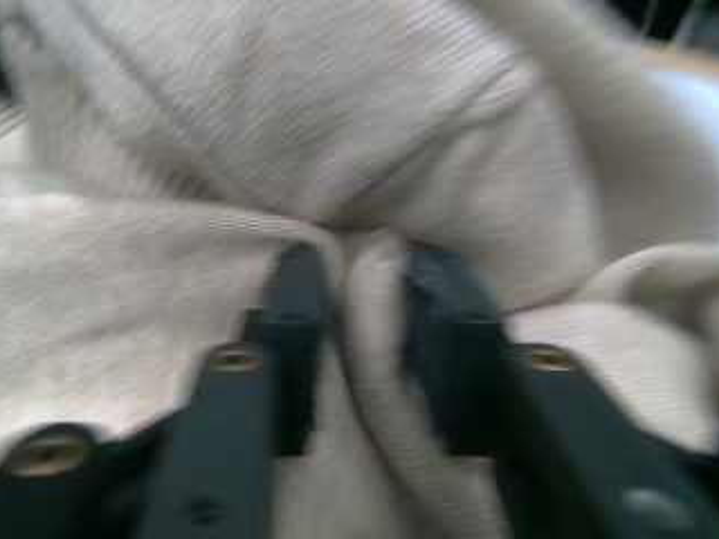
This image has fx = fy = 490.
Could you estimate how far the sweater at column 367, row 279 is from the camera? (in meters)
approximately 0.110 m

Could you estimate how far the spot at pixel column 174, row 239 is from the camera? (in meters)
approximately 0.116 m

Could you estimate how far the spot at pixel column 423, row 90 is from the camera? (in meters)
approximately 0.101 m

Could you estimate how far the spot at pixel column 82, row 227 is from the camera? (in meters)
approximately 0.115 m

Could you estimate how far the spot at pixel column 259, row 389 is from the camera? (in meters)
approximately 0.065 m

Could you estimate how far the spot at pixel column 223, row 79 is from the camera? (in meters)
approximately 0.102 m

